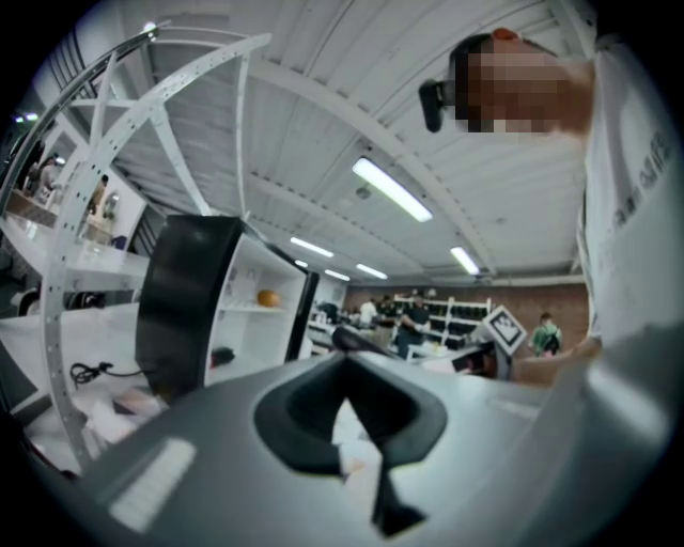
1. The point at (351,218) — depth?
About 3.16 m
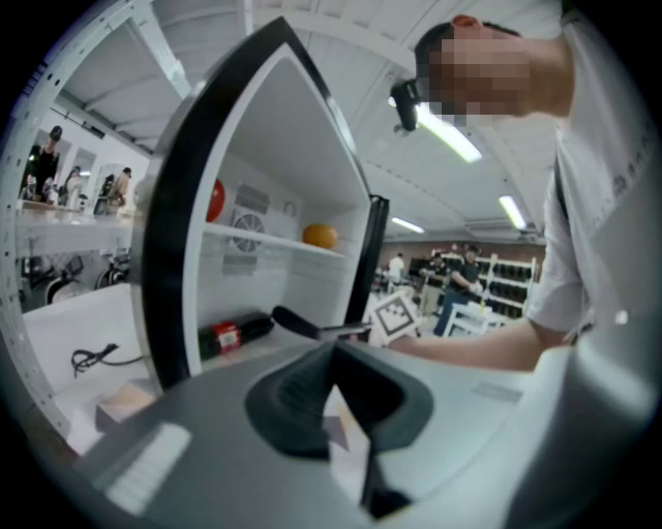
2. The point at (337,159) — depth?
About 0.22 m
